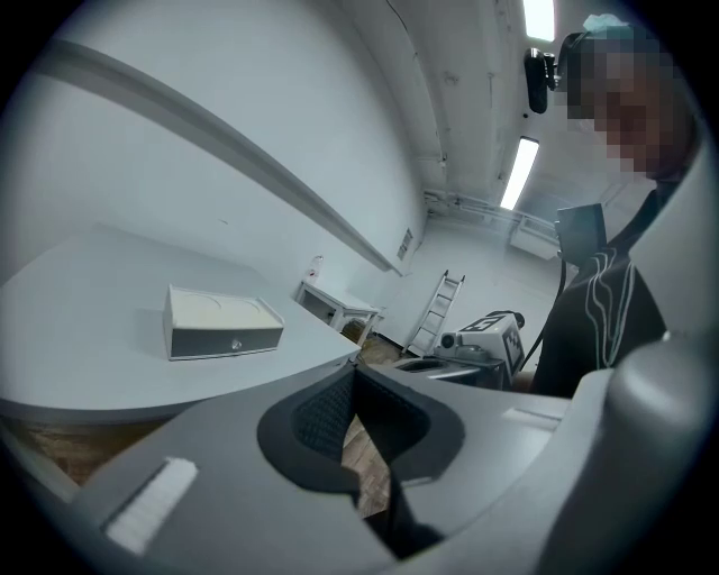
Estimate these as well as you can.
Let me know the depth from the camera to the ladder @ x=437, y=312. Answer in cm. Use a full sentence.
The depth of the ladder @ x=437, y=312 is 303.6 cm.
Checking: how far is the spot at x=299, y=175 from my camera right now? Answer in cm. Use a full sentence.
Looking through the camera, the spot at x=299, y=175 is about 101.7 cm away.
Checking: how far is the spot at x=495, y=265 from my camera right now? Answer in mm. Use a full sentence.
Along the camera's viewing axis, the spot at x=495, y=265 is 2690 mm out.
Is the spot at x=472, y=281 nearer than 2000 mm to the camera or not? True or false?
False
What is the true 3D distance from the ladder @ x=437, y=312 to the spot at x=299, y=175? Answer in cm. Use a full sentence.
Taking depth into account, the ladder @ x=437, y=312 and the spot at x=299, y=175 are 305.2 cm apart.
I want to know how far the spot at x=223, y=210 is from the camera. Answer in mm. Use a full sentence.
From the viewpoint of this photo, the spot at x=223, y=210 is 843 mm away.
